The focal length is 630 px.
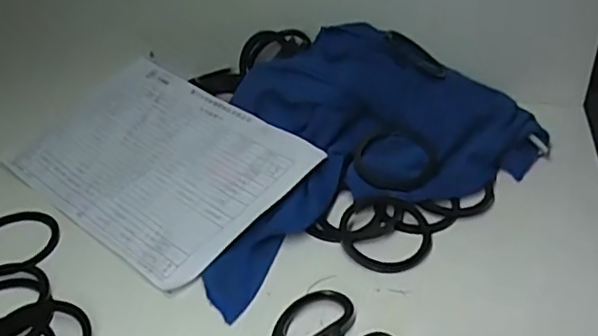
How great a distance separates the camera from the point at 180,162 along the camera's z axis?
0.446 m

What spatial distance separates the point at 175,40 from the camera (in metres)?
0.606

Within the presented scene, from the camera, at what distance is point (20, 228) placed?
0.414 meters

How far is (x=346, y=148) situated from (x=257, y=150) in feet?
0.204

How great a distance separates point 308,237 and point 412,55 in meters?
0.178

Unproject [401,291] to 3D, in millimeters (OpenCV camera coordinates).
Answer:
(59, 71, 363)

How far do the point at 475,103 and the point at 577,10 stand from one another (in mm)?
109

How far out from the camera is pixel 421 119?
450 mm

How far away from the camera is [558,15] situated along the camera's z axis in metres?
0.485

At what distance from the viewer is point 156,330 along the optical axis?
34.3cm

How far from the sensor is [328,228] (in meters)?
0.401

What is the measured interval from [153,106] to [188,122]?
0.139 feet

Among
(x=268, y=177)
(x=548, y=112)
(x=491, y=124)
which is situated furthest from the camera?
(x=548, y=112)

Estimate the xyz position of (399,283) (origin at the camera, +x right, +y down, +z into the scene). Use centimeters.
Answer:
(5.8, 6.7, 36.6)

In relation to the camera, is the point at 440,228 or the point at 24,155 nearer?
the point at 440,228

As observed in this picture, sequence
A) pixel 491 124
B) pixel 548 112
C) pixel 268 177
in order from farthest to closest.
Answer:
pixel 548 112 → pixel 491 124 → pixel 268 177

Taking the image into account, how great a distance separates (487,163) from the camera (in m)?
0.444

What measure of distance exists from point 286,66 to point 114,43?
9.12 inches

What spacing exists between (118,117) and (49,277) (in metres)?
0.159

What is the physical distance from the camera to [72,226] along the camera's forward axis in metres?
0.417

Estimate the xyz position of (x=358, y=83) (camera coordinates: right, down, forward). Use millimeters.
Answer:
(43, -62, 454)

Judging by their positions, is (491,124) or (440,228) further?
(491,124)

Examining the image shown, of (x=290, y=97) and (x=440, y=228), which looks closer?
(x=440, y=228)
